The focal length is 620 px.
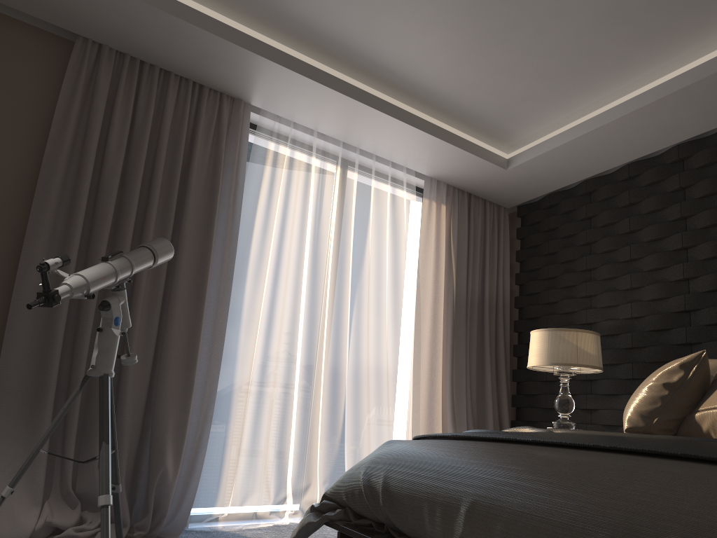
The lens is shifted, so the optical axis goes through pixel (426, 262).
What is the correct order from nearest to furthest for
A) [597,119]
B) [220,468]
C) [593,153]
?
1. [220,468]
2. [597,119]
3. [593,153]

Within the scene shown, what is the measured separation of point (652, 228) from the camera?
405cm

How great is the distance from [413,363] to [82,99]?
8.67ft

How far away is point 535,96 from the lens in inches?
154

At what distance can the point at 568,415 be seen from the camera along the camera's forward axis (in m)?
3.75

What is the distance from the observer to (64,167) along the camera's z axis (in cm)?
311

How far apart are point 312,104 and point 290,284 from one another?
44.7 inches

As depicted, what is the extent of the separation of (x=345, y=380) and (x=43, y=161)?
211cm

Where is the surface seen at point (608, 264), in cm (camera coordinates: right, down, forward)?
(128, 1, 431)

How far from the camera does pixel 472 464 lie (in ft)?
5.99

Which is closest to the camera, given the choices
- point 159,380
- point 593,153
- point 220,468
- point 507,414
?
point 159,380

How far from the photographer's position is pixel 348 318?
162 inches

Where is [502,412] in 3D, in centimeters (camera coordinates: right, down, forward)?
(60, 117, 485)

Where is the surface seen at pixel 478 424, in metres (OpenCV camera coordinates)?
(0.40, 1.25, 4.75)

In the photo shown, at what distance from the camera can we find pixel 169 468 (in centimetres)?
304

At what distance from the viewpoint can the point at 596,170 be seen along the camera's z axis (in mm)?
4513

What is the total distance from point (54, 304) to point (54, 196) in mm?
1074

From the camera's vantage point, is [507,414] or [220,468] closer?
[220,468]

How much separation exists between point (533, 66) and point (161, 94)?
7.07 ft

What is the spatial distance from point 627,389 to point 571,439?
2.38m

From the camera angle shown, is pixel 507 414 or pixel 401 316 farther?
pixel 507 414

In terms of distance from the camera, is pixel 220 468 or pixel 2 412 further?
pixel 220 468

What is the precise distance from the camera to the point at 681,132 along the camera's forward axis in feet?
12.7
